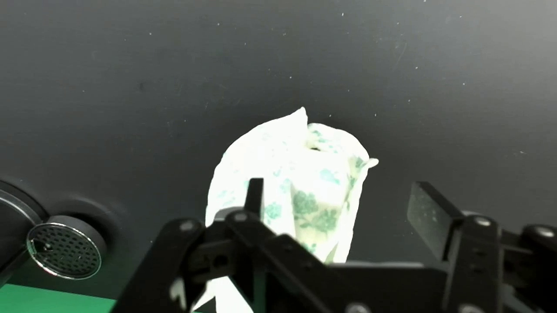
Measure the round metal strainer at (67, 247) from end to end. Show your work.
Actual span ≈ 9.1 cm
Opposite edges: (28, 234), (101, 258)
Span in the image = √((101 - 28)² + (258 - 234)²) = 77 px
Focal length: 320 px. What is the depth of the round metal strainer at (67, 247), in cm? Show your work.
Distance from the camera = focal length · actual span / span in the image = 320 · 9.1 / 77 = 37.8 cm
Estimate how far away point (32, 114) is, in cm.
34.1
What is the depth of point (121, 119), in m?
0.340
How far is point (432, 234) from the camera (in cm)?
14.1
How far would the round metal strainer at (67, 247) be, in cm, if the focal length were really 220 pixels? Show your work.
Distance from the camera = focal length · actual span / span in the image = 220 · 9.1 / 77 = 26.0 cm
